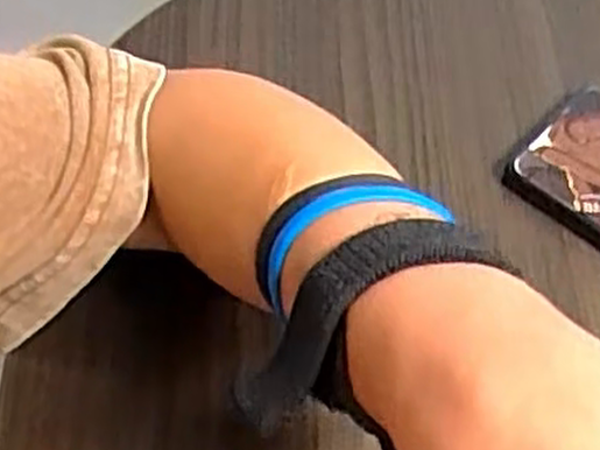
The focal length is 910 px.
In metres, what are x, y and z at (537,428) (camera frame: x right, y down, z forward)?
(0.045, 0.039, 0.171)

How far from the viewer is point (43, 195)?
12.16 inches

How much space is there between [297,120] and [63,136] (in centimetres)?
8.0

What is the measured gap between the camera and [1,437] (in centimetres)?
36.9

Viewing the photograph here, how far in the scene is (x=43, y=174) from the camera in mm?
306

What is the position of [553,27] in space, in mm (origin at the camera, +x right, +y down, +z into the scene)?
(158, -123, 569)

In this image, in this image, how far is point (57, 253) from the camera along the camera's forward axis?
33.0 cm

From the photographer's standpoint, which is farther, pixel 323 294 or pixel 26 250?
pixel 26 250

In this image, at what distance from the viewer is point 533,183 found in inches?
17.16

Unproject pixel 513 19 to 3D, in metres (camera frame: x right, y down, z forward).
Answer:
(0.134, -0.129, 0.573)

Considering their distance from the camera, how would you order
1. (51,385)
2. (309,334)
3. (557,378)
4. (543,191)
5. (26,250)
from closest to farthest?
(557,378), (309,334), (26,250), (51,385), (543,191)

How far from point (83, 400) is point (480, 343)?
0.232 meters

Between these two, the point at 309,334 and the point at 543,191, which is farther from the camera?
the point at 543,191

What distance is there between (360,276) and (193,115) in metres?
0.120

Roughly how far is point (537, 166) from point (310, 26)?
0.555 feet

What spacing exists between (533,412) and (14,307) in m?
0.248

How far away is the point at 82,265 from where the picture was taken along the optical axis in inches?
13.45

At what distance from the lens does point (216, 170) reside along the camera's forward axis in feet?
0.959

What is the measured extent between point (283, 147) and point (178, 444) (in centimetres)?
14.4

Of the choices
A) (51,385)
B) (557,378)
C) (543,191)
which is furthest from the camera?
(543,191)

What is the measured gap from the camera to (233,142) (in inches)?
11.74

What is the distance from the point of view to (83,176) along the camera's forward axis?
1.031 feet

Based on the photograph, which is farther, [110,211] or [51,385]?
[51,385]
